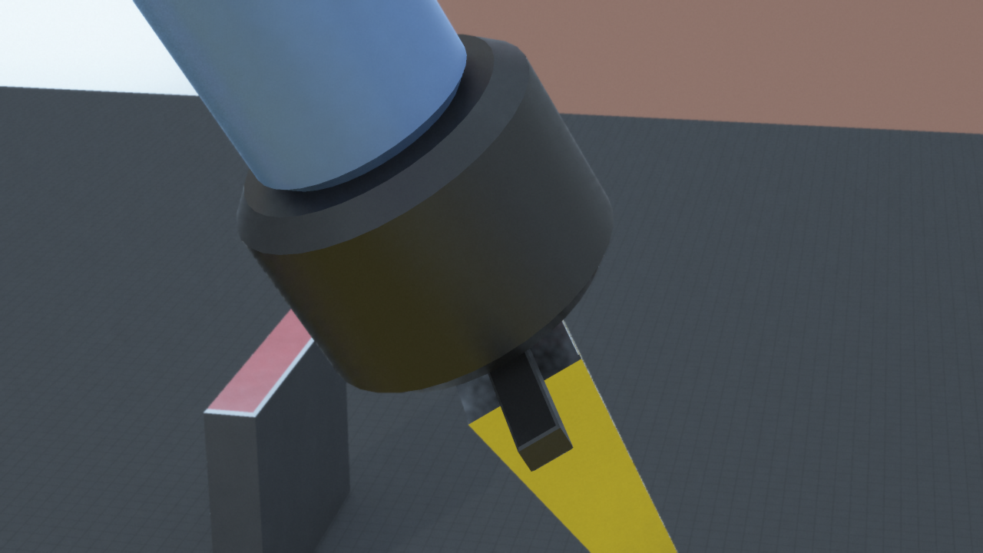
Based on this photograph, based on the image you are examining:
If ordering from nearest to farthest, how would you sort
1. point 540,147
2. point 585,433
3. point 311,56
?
point 311,56 < point 540,147 < point 585,433

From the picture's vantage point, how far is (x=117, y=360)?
334.6 cm

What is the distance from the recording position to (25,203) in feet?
13.80

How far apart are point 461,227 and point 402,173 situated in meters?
0.01

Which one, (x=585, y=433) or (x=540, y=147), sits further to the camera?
(x=585, y=433)

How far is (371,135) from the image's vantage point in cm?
32.3

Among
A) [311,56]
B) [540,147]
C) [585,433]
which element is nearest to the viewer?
[311,56]

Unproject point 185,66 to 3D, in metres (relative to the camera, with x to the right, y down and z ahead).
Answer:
(-0.054, -0.037, 0.325)

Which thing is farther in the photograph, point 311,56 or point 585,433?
point 585,433

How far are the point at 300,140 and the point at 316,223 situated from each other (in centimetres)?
1.5

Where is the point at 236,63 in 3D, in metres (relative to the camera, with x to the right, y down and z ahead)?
(-0.044, -0.037, 0.316)

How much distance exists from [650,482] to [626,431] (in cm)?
18.9

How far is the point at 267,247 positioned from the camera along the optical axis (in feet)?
1.10

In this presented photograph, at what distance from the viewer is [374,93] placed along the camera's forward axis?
0.32m

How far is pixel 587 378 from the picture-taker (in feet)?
1.14

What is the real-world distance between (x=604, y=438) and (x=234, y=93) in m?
0.10

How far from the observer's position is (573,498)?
369 mm

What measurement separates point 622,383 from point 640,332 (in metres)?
0.24

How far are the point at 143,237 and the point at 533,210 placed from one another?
372.8 cm

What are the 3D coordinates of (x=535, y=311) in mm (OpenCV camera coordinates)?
(8, 6, 337)

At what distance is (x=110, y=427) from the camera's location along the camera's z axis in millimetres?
3079

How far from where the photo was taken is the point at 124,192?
4.28 metres
